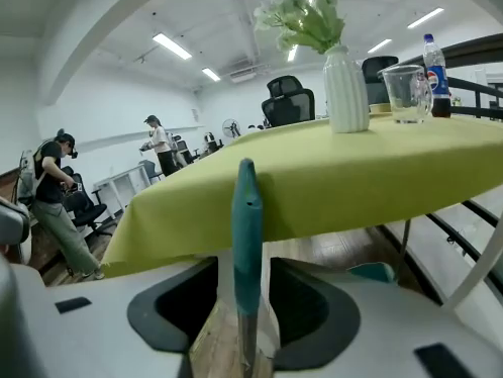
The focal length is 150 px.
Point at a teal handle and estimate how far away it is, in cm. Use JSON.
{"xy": [245, 204], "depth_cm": 8.1}
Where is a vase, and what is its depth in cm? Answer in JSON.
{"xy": [346, 100], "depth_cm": 16.9}
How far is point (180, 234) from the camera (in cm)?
11.4
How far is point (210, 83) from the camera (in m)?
5.323
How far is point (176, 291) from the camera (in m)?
0.055
